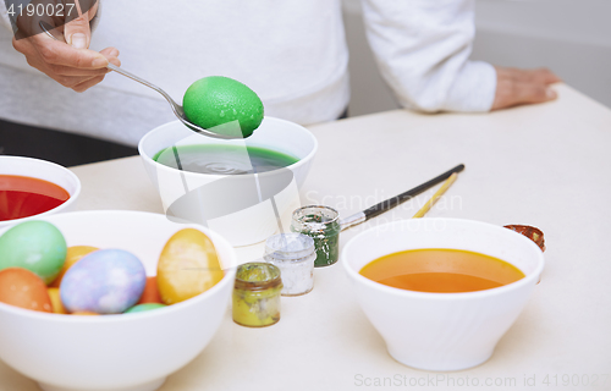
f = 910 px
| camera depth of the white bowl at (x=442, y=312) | 54 cm |
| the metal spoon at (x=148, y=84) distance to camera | 74 cm |
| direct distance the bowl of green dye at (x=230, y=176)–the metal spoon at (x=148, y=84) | 12 cm |
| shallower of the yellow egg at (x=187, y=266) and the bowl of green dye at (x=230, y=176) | The yellow egg |
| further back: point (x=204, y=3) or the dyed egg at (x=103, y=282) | Point (x=204, y=3) |
